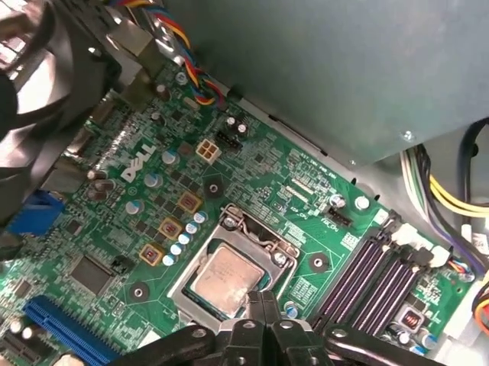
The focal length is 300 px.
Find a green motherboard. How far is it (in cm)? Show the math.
Position in the image: (260, 173)
Endpoints: (115, 350), (266, 124)
Apparent span = √((266 - 115)² + (350 - 124)²) = 272 px
Real span ≈ 15.9 cm
Distance from the camera = focal length · real span / apparent span = 300 · 15.9 / 272 = 17.5 cm
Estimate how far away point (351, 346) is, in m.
0.10
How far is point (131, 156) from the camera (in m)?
0.18
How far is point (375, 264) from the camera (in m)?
0.17
